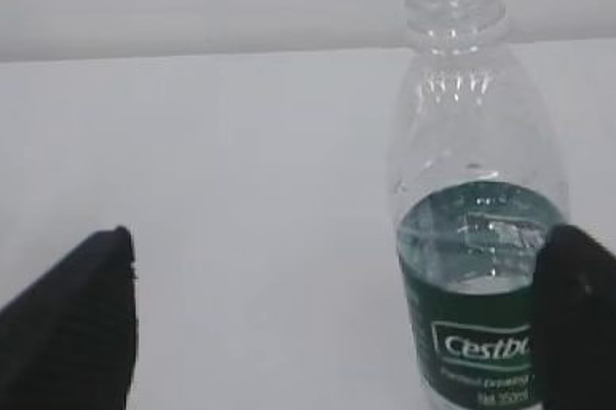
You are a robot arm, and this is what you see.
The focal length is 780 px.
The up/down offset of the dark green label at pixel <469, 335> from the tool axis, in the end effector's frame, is 4.2 inches down.
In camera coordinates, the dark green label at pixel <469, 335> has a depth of 10.2 inches.
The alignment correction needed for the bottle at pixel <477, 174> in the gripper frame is 1.9 inches right and 1.9 inches down.
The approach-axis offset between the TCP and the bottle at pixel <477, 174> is 4.2 inches.
